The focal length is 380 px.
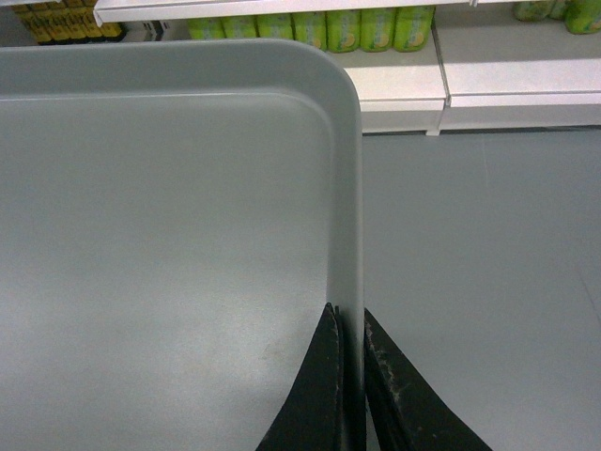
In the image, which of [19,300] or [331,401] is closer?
[331,401]

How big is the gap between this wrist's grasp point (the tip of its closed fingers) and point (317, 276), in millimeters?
14

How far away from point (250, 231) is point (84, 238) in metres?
0.05

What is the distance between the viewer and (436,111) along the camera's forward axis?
1078 mm

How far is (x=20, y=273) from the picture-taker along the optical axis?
0.384 feet

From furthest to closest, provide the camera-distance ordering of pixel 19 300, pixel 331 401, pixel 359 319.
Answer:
pixel 19 300, pixel 359 319, pixel 331 401

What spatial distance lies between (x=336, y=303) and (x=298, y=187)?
4.6cm

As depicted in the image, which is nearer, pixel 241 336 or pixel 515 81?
pixel 241 336

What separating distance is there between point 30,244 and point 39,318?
0.03m

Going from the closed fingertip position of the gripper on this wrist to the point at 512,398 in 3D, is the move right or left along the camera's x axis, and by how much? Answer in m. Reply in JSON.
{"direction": "right", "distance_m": 0.414}

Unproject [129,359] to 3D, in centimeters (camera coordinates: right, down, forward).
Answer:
(-5.0, 3.5, 10.4)

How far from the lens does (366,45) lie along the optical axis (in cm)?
113.3

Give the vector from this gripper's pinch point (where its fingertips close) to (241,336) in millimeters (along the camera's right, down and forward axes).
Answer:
(-27, 6, 1)

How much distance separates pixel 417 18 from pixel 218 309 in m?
1.18

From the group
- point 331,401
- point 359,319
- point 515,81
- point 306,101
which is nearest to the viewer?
point 331,401

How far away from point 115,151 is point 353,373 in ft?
0.37

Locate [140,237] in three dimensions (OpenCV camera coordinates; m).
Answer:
(-0.053, 0.001, 0.119)

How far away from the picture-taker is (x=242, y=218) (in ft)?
0.39

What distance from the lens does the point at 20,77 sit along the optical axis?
14.2cm

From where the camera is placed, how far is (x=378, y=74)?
3.614 feet

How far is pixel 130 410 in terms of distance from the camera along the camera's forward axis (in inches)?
3.86

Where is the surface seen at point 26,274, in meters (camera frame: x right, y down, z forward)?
(-0.088, 0.013, 0.117)

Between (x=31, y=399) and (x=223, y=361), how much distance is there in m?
0.05

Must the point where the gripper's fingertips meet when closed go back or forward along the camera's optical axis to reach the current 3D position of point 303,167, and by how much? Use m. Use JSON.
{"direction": "forward", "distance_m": 0.026}

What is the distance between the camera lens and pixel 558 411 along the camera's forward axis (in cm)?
75.7

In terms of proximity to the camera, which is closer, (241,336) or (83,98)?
(241,336)

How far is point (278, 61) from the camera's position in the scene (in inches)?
5.08
